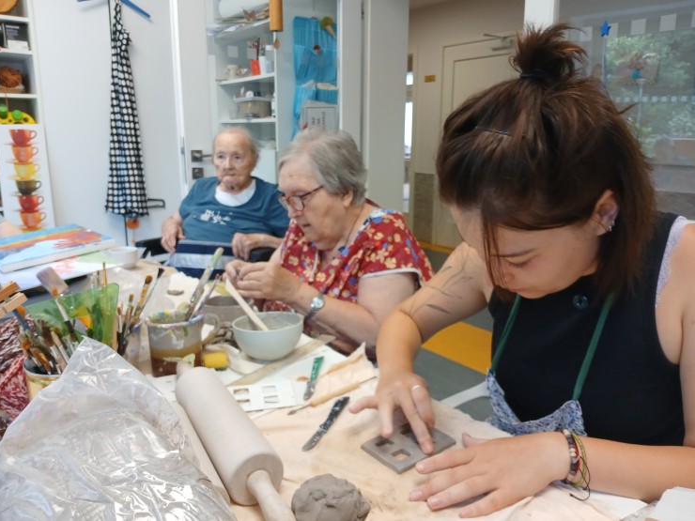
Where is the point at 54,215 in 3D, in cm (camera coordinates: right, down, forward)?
(-193, -30, 348)

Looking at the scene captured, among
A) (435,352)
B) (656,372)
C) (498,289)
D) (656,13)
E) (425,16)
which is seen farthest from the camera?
(425,16)

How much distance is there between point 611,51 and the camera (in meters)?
2.20

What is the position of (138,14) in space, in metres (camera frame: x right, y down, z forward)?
(-1.41, -1.66, 3.58)

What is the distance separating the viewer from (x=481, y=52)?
516cm

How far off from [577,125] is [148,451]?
663 millimetres

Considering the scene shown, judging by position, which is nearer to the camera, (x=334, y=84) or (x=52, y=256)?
(x=52, y=256)

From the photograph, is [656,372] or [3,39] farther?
[3,39]

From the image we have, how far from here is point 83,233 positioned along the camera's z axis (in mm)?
1911

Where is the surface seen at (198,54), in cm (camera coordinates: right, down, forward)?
(-89, -123, 317)

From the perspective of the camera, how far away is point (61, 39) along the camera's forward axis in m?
3.34

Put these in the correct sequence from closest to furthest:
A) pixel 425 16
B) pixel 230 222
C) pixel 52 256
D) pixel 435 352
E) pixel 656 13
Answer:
pixel 52 256 → pixel 656 13 → pixel 230 222 → pixel 435 352 → pixel 425 16

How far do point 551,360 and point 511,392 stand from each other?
0.12 m

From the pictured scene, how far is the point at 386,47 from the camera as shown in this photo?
3337 millimetres

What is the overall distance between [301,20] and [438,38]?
269 cm

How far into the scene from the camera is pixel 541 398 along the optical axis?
0.98 meters

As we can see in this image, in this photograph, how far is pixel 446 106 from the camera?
5576mm

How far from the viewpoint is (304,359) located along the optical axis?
1.14m

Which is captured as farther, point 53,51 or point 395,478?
point 53,51

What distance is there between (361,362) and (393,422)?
241 millimetres

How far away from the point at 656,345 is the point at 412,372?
0.41m

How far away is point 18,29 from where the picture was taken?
317 centimetres

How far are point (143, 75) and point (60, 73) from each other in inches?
20.5
